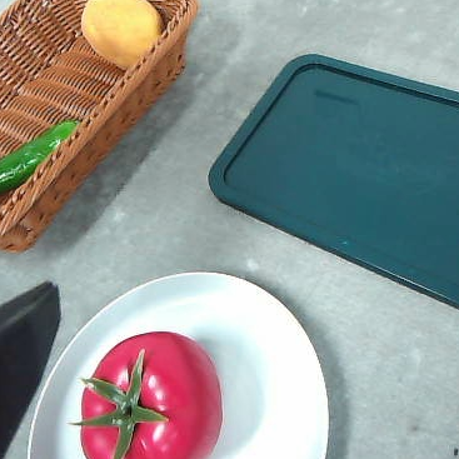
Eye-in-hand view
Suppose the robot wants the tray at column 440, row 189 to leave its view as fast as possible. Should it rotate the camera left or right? left
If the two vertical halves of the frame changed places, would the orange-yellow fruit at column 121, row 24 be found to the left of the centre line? no
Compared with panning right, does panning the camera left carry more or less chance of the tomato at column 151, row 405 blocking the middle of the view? more
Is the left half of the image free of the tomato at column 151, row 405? no
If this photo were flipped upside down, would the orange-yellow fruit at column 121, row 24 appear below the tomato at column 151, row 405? yes
